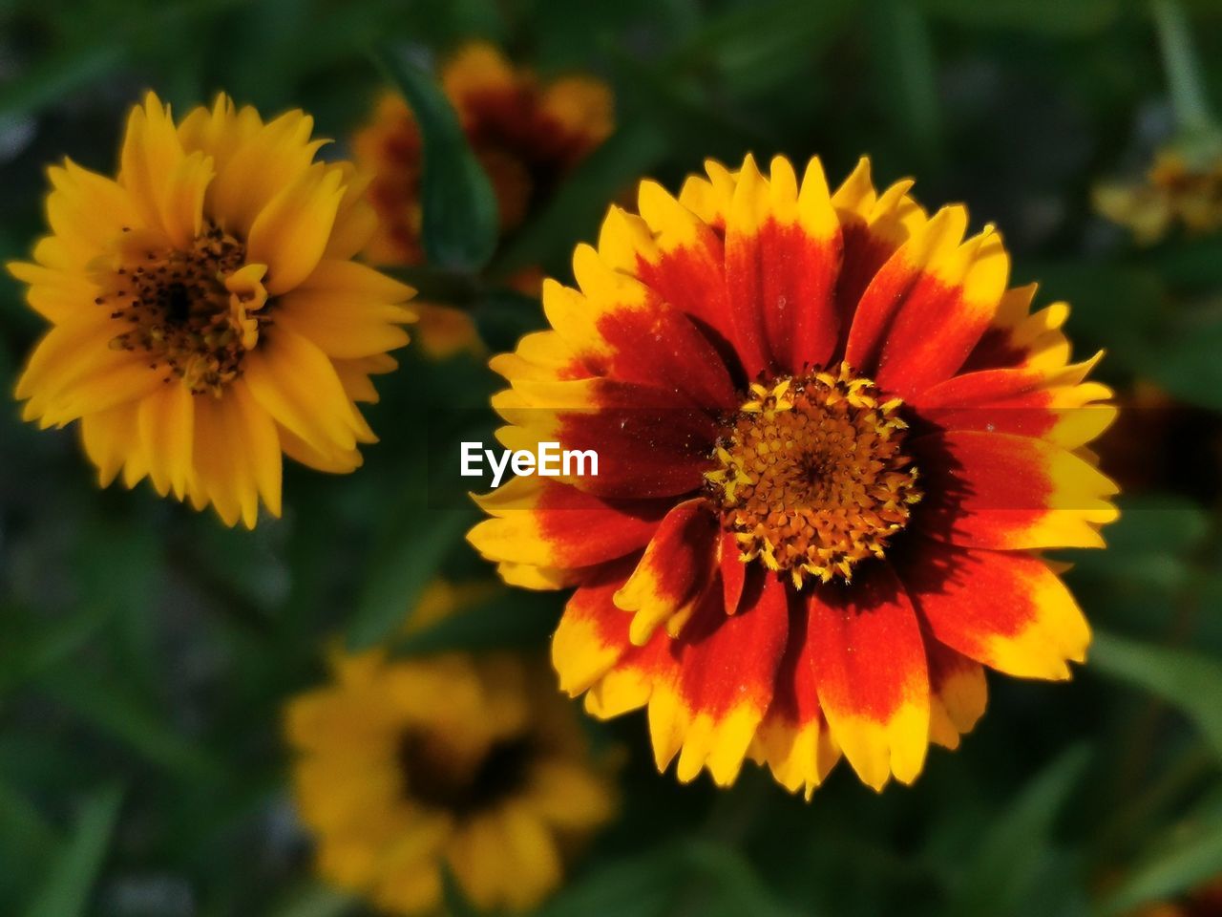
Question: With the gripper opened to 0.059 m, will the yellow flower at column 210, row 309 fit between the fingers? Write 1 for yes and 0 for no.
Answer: 1

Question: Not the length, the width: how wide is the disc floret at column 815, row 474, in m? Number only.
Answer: 0.015

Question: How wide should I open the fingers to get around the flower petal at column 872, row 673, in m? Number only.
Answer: 0.008

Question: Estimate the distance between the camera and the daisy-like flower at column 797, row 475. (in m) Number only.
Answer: 0.127

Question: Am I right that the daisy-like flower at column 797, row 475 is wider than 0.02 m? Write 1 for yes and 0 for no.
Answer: 1

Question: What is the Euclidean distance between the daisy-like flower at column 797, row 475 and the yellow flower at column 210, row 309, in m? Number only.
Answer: 0.045

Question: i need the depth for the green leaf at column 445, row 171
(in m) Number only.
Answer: 0.139

